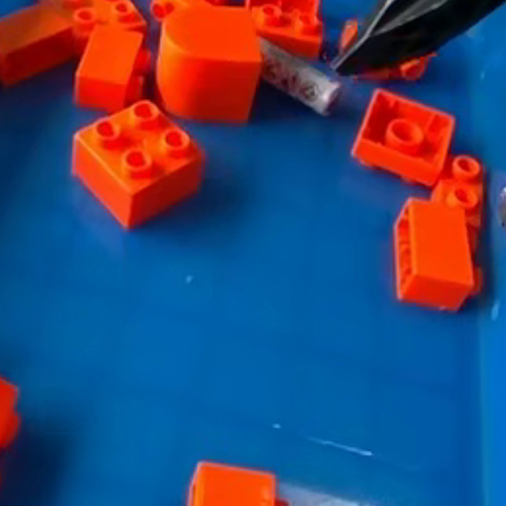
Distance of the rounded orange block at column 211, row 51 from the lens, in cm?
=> Approx. 25.3 centimetres
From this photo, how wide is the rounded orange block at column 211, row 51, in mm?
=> Approx. 35 millimetres
